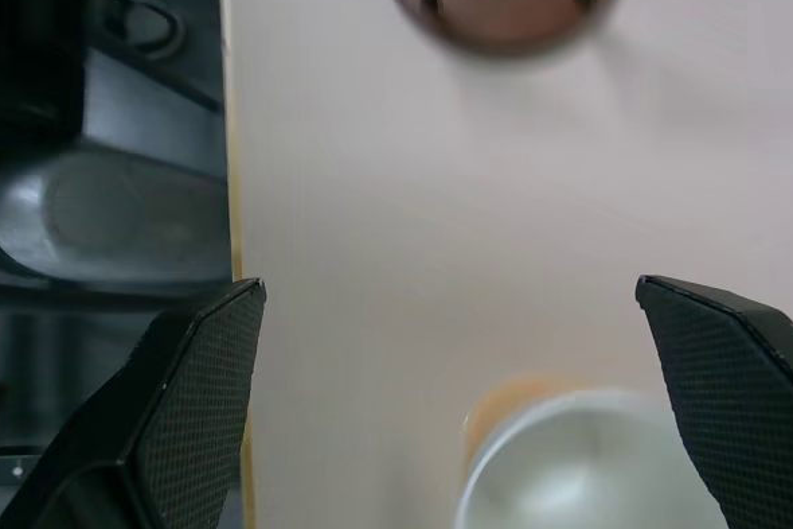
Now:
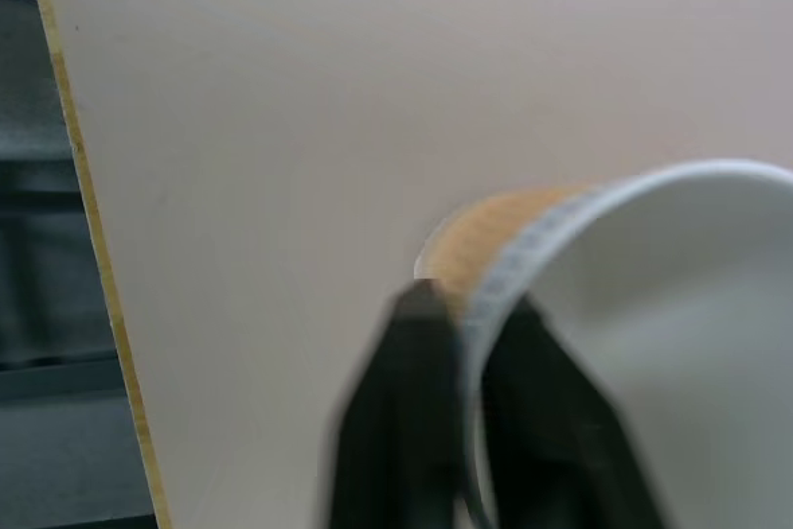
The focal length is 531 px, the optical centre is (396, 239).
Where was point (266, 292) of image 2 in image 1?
[351, 430]
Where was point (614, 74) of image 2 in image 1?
[620, 288]
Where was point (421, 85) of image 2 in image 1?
[478, 286]
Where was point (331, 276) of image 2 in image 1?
[401, 422]
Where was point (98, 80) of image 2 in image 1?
[252, 264]
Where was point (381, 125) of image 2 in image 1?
[447, 312]
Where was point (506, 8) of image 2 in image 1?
[542, 237]
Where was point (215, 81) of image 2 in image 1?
[333, 272]
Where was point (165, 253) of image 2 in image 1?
[281, 393]
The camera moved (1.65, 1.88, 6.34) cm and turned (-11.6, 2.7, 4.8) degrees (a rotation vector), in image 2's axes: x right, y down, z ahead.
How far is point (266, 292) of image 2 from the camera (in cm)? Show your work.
Same point in image 1: (351, 430)
Lens distortion: small
Corrected for the turn = (351, 430) rotated by (11.6, -2.7, -4.8) degrees = (340, 320)
Disparity in x = 340 - 266 = 74 px
Pixels from centre = 340 - 396 = -56 px
Depth = (focal length · move right - pixels from centre · move ahead) / disparity = (531 · 1.65 - (-56) · 6.34) / 74 = (876.15 - (-355.04)) / 74 = 1231.19 / 74 = 16.6 cm
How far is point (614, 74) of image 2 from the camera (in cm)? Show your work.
Same point in image 1: (620, 288)
Lens distortion: small
Corrected for the turn = (620, 288) rotated by (11.6, -2.7, -4.8) degrees = (591, 163)
Disparity in y = 163 - 74 = 89 px
Pixels from centre = 163 - 239 = -76 px
Depth = (focal length · move down - pixels from centre · move ahead) / disparity = (531 · 1.88 - (-76) · 6.34) / 89 = (998.28 - (-481.84)) / 89 = 1480.12 / 89 = 16.6 cm
